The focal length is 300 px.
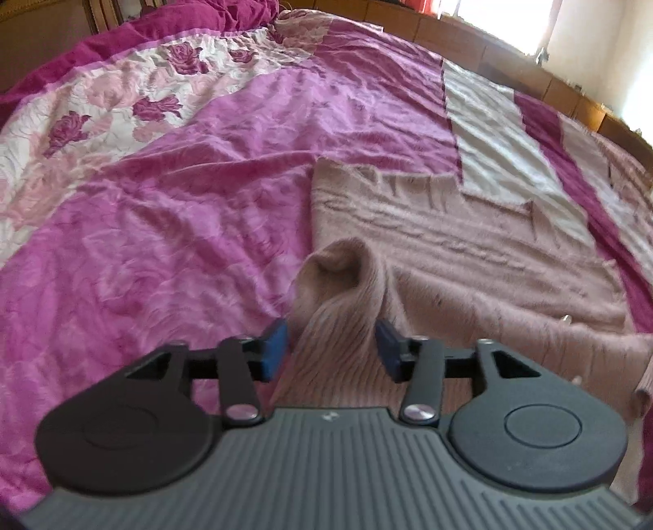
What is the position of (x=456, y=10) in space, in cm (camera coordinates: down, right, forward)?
(-201.0, 104.9, 177.0)

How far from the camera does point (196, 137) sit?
0.33 m

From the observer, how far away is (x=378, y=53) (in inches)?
28.50

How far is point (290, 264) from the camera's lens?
223mm

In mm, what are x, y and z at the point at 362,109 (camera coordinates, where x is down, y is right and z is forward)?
(-252, 56, 498)

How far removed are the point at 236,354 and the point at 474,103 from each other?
2.690 feet

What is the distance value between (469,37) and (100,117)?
2246 millimetres

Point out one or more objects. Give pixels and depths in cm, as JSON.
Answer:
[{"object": "pink knitted garment", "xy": [449, 261], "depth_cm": 25.4}, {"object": "bedspread", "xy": [184, 228], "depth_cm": 23.1}]

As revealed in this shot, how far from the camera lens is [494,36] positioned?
1.75 meters

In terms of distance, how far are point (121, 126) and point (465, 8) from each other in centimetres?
276.2

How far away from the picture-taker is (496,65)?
1647 mm

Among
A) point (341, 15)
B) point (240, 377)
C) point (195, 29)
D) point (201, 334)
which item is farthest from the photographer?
point (341, 15)

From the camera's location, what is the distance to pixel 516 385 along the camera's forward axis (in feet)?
0.20

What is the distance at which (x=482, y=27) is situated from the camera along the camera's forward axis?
1812 mm

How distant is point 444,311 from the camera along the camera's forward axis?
18.2 cm

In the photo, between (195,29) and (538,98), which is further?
(538,98)

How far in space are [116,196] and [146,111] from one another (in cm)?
18.3

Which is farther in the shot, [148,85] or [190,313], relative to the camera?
[148,85]
